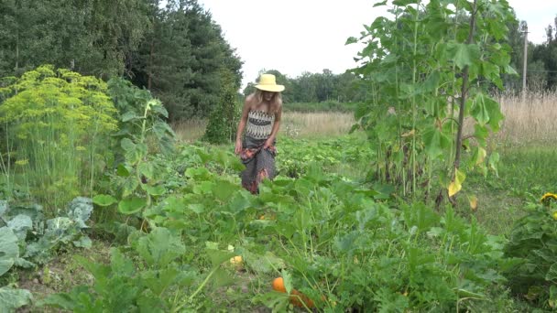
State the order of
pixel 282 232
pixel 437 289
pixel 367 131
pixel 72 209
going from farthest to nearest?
pixel 367 131 > pixel 72 209 > pixel 282 232 > pixel 437 289

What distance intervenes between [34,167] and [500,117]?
10.8 feet

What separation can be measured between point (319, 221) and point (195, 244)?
0.85m

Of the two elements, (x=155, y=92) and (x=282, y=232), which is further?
(x=155, y=92)

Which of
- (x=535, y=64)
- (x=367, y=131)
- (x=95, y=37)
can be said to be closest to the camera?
(x=367, y=131)

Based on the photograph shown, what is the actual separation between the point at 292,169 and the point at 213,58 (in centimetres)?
1881

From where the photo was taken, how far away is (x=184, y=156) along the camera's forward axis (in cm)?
880

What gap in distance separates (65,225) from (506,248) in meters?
2.39

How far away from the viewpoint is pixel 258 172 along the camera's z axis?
5.21 m

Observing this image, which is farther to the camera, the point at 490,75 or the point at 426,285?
the point at 490,75

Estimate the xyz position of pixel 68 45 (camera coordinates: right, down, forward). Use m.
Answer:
(-6.34, -3.36, 16.20)

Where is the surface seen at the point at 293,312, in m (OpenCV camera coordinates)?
(0.07, 0.68, 2.33)

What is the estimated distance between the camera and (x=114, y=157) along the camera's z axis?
3934 millimetres

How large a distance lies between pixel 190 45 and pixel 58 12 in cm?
949

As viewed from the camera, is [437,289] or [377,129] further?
[377,129]

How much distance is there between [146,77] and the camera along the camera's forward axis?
2373 cm

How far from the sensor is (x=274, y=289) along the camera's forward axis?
250cm

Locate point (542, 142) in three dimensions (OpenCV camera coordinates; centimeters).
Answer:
(471, -25, 959)

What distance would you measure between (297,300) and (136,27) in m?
17.9

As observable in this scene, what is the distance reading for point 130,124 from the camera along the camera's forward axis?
3814 millimetres

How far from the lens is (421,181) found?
457 cm

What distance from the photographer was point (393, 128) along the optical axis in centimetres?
457

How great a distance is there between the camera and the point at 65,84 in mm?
3895
